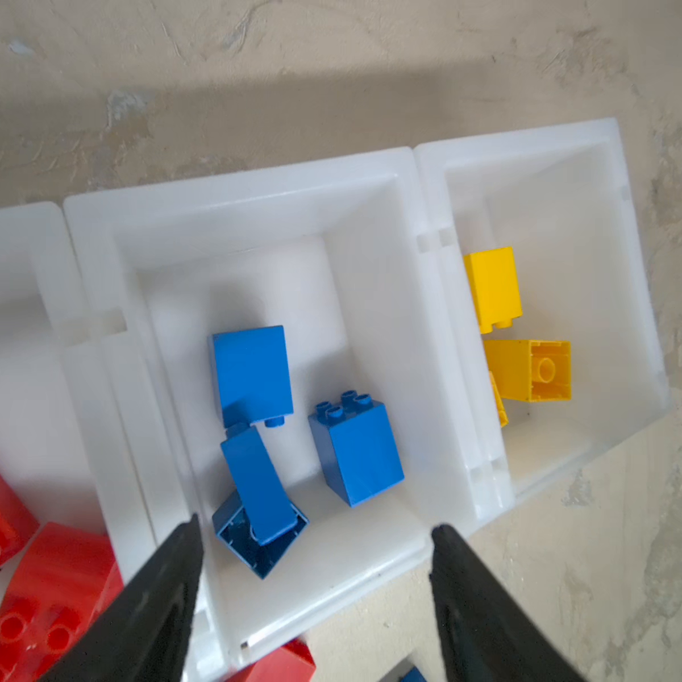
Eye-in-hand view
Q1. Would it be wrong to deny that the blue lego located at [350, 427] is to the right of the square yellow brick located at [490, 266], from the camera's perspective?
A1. no

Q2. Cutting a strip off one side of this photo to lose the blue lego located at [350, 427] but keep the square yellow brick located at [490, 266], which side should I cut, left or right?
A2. left

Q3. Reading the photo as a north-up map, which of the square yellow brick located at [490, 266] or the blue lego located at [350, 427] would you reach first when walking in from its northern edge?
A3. the square yellow brick

